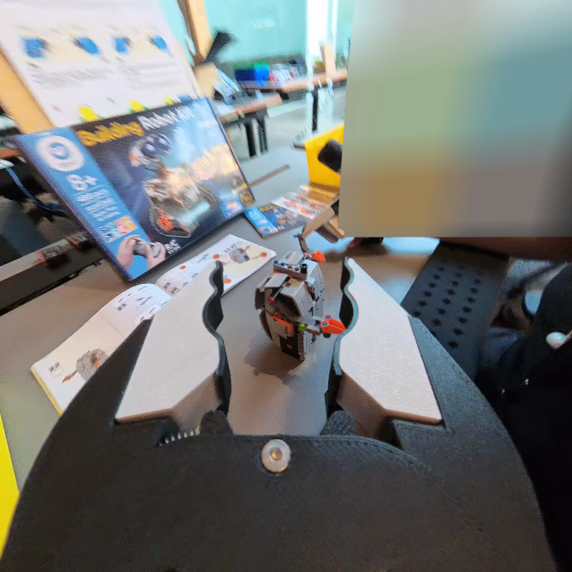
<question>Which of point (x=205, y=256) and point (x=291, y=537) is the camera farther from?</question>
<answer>Point (x=205, y=256).</answer>
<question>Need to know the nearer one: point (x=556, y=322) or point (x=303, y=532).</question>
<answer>Point (x=303, y=532).</answer>
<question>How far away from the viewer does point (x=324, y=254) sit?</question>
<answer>45.7 centimeters.</answer>
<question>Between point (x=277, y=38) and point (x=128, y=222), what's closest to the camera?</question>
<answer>Point (x=128, y=222).</answer>
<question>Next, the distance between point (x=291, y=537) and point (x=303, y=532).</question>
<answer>0.2 centimeters.</answer>
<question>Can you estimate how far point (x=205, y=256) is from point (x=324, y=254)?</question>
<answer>22.5 centimeters.</answer>
